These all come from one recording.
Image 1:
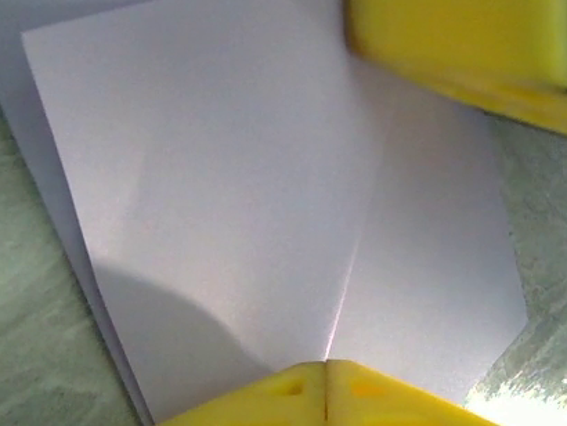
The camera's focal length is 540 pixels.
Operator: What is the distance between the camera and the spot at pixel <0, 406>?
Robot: 6.8 cm
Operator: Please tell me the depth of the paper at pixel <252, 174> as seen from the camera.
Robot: 8.8 cm
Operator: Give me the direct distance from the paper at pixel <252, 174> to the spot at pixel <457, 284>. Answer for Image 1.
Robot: 6.2 cm
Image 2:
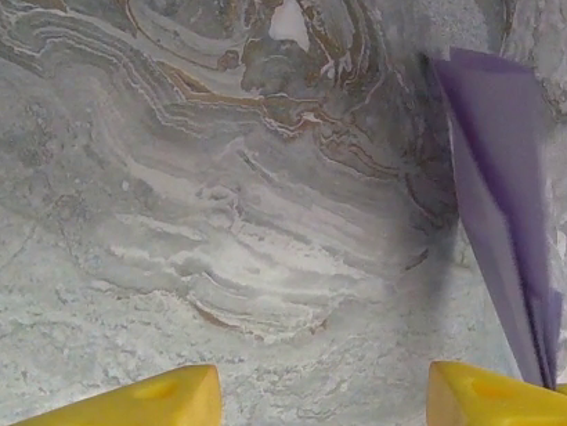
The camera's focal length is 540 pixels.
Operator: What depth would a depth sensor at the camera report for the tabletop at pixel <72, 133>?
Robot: 15.4 cm
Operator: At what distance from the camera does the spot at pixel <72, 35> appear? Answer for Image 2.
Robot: 15.0 cm
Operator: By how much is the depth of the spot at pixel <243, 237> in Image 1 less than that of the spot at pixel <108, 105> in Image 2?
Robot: 7.2 cm
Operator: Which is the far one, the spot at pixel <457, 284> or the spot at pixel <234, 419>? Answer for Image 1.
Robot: The spot at pixel <457, 284>
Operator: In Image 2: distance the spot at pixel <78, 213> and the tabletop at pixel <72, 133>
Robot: 2.3 cm
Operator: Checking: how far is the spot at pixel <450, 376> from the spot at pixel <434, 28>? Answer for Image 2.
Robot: 23.6 cm
